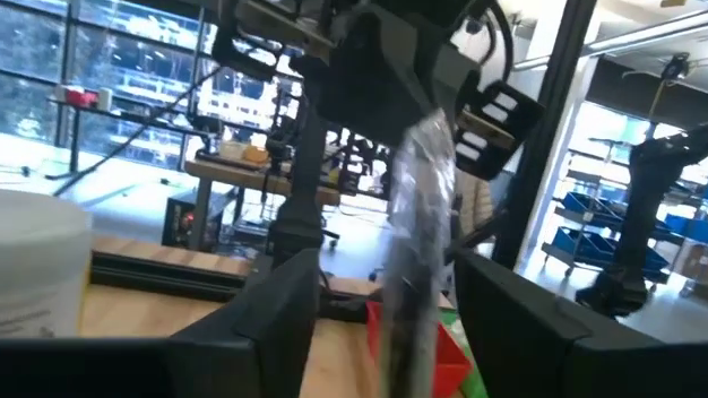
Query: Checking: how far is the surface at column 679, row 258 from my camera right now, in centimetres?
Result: Its depth is about 437.1 cm.
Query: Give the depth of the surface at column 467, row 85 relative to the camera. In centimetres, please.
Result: The camera is 19.4 cm from the surface at column 467, row 85.
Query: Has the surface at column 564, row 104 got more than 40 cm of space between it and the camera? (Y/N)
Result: Y
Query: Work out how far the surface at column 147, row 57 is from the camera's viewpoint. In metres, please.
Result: About 4.034 m.
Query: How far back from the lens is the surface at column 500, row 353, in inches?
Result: I'd estimate 3.1 in.
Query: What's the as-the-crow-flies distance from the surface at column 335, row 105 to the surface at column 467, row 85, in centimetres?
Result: They're about 7.1 cm apart.
